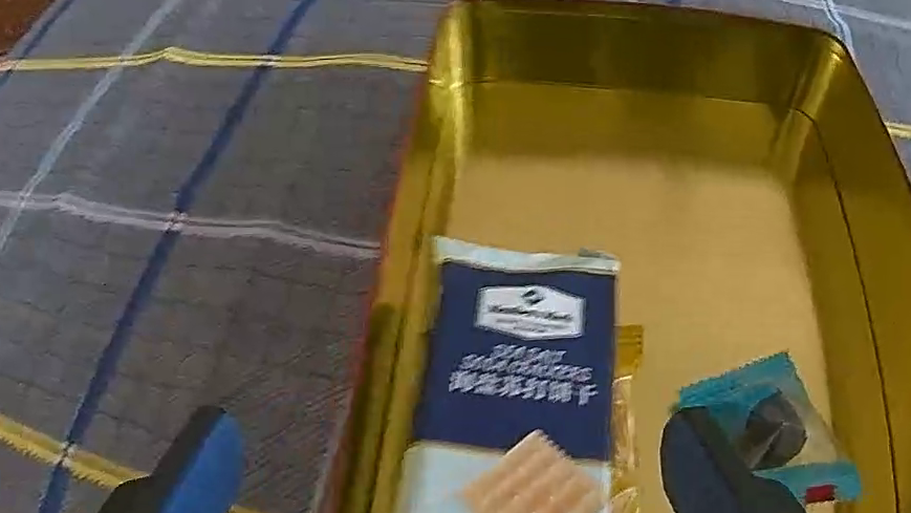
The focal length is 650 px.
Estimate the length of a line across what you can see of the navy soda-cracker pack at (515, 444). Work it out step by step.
Actual size ≈ 5.2 cm
Edges: (413, 434), (610, 454)
Size in the image = √((610 - 413)² + (454 - 434)²) = 198 px
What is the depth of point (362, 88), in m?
0.30
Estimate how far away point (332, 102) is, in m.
0.30
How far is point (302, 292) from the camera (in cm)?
23.8
